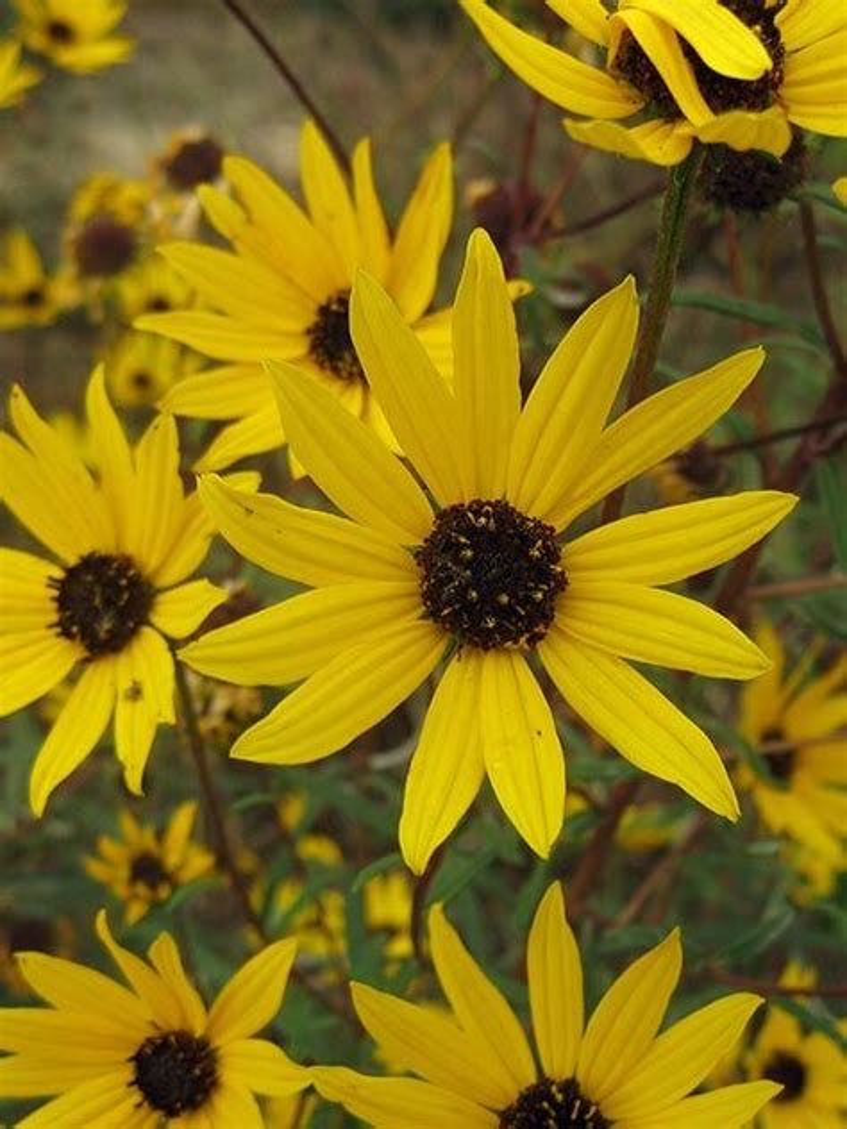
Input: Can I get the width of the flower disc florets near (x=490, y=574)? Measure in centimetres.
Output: Roughly 1.6 cm.
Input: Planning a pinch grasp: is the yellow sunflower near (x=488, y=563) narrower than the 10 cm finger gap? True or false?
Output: True.
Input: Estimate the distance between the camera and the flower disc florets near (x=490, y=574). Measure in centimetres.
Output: Roughly 23.0 cm.
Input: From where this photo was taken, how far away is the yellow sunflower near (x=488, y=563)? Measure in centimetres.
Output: Roughly 23.1 cm.
